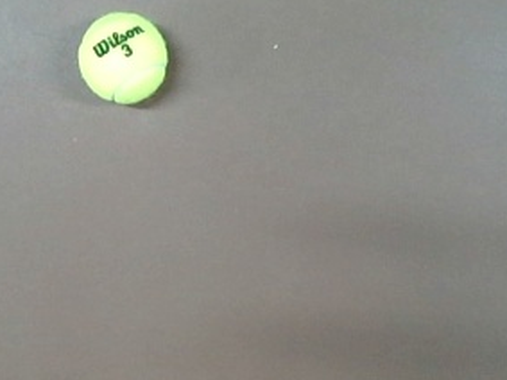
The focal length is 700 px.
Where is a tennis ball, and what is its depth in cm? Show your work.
Location: (120, 49)
Edges: (123, 13), (123, 103)
Size in the image = 103 - 13 = 90 px
Actual size: about 6.7 cm
Depth = focal length * actual size / size in the image = 700 * 6.7 / 90 = 52.1 cm
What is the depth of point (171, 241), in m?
0.613
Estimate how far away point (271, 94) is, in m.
0.582
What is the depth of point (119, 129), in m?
0.593
